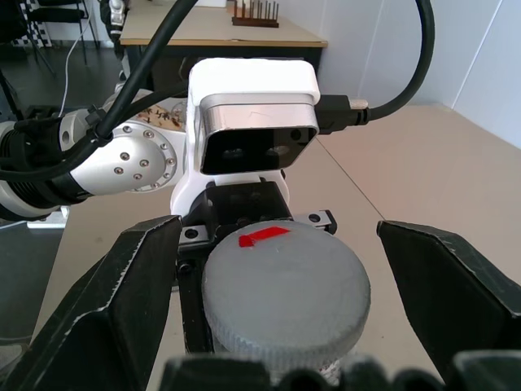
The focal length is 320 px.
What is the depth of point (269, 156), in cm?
12.9
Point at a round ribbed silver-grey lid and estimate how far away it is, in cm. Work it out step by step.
Position in the image: (284, 294)
Endpoints: (204, 266), (364, 325)
Apparent size = sqrt((364 - 204)^2 + (325 - 266)^2) = 171 px
Physical size: about 4.7 cm
Distance = focal length * physical size / apparent size = 320 * 4.7 / 171 = 8.8 cm
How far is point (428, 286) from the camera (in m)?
0.077
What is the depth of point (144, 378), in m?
0.068
